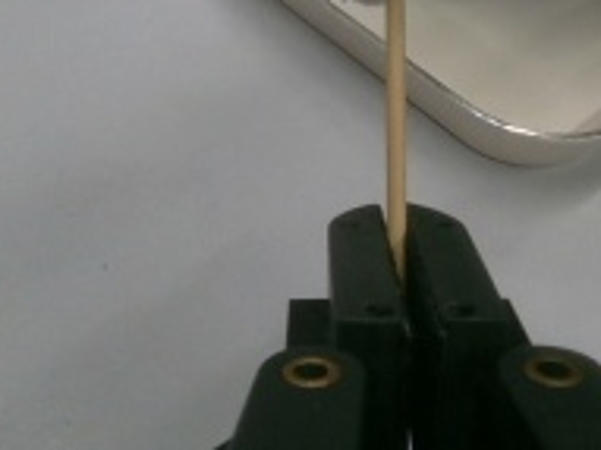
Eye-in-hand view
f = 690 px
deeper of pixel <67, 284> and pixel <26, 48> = Pixel <26, 48>
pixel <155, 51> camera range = 202 mm
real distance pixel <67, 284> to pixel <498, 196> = 109 mm
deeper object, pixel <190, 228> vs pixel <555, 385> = Pixel <190, 228>
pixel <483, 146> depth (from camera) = 179 mm
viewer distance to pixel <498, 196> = 178 mm
